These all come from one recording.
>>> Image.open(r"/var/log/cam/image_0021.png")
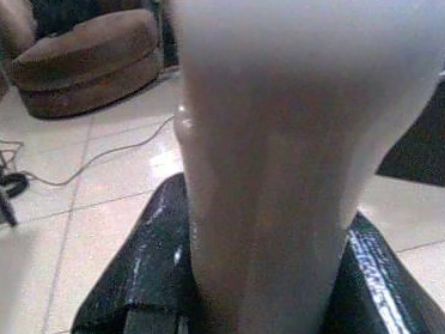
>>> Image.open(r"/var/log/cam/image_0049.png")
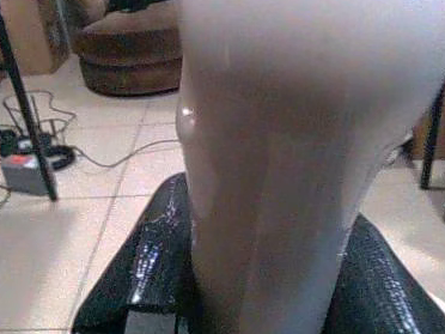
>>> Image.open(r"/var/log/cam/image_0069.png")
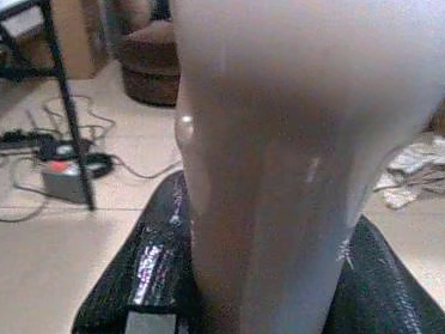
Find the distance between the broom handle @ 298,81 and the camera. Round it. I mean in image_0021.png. It's about 6 cm away.
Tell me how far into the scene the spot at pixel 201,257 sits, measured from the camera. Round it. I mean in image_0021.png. The camera is 6 cm from the spot at pixel 201,257.
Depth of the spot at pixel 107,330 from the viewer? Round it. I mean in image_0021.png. Approximately 6 cm.
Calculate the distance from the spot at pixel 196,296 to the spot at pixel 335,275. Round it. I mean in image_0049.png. Roughly 2 cm.
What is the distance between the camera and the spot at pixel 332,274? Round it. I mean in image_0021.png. Somewhere near 6 cm.
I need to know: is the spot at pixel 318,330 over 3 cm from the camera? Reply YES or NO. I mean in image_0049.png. YES
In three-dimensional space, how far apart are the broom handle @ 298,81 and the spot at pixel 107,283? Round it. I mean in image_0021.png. My estimate is 4 cm.
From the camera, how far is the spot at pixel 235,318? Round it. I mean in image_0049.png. That's 6 cm.
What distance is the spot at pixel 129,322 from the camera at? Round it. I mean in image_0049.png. 6 cm from the camera.
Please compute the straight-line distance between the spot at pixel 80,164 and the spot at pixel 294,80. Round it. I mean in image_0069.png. Just about 135 cm.
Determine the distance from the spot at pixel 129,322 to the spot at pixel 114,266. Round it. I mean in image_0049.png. ~2 cm
